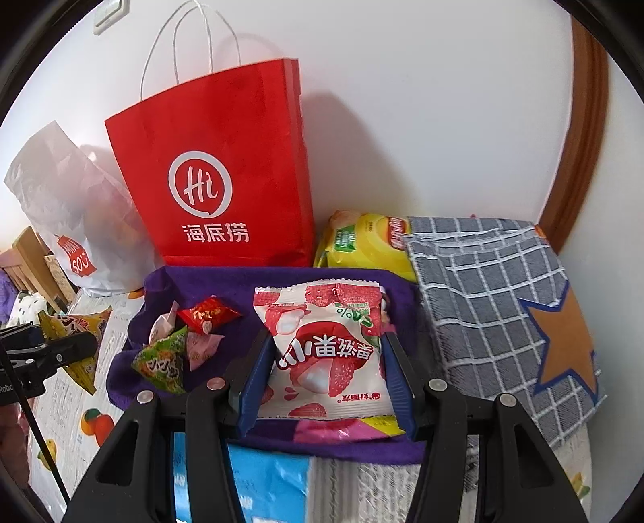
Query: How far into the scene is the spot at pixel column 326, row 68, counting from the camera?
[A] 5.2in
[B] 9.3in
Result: [B] 9.3in
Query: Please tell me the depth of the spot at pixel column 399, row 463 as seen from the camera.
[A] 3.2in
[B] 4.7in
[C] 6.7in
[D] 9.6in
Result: [C] 6.7in
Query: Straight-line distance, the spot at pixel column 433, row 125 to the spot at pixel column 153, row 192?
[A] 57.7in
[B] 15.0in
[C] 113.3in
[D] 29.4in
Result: [B] 15.0in
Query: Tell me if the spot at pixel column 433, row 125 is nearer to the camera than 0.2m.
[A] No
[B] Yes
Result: [A] No
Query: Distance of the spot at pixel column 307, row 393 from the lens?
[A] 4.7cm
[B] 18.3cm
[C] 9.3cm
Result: [C] 9.3cm
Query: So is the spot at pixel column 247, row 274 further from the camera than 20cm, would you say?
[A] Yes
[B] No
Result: [A] Yes
